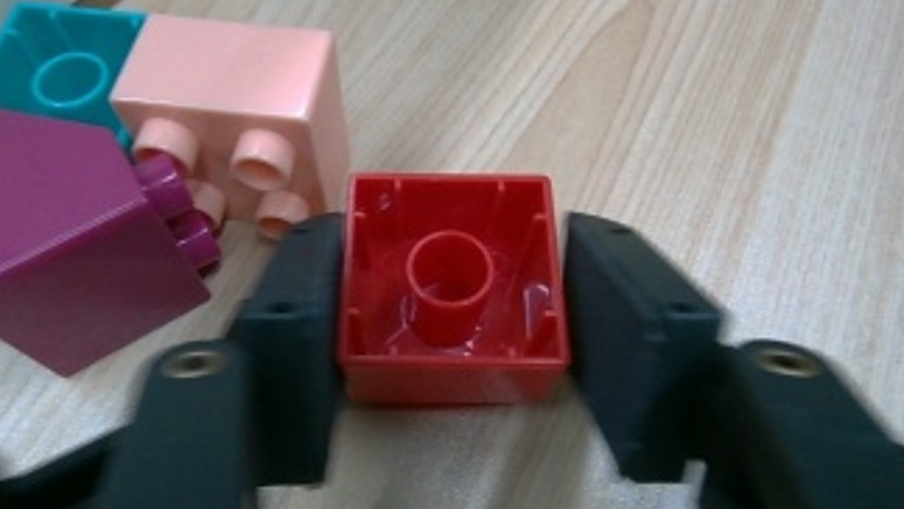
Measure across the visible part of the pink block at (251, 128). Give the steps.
Real size ~ 3.7 cm
Endpoints: (122, 116), (344, 138)
Size in pixels = sqrt((344 - 122)**2 + (138 - 116)**2) = 223 px
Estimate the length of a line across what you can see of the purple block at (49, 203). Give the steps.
Real size ~ 4.0 cm
Endpoints: (19, 113), (99, 355)
Size in pixels = sqrt((99 - 19)**2 + (355 - 113)**2) = 255 px
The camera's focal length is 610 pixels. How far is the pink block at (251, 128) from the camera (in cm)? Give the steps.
Distance from the camera = focal length * real size / size in pixels = 610 * 3.7 / 223 = 10.1 cm
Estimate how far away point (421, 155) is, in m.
0.127
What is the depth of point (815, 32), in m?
0.144
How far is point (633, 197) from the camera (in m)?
0.123
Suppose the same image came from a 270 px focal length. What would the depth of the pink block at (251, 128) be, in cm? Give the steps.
Distance from the camera = focal length * real size / size in pixels = 270 * 3.7 / 223 = 4.5 cm
